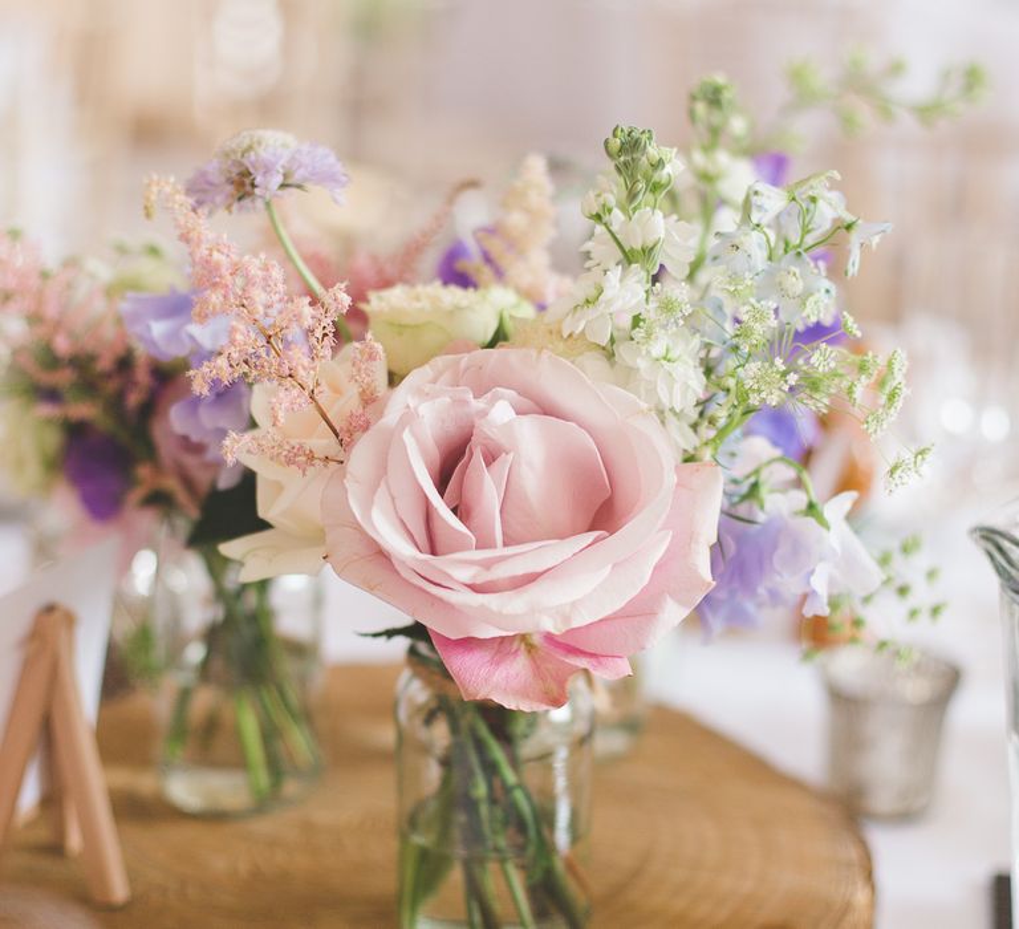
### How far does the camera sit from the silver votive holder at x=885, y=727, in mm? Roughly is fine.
743

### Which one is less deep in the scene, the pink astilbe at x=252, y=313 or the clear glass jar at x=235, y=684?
pink astilbe

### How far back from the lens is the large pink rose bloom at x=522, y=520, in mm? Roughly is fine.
475

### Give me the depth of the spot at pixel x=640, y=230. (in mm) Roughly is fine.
487

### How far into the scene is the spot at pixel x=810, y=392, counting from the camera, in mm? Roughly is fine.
496

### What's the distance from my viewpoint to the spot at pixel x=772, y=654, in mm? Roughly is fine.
932

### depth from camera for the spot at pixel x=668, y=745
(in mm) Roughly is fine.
775

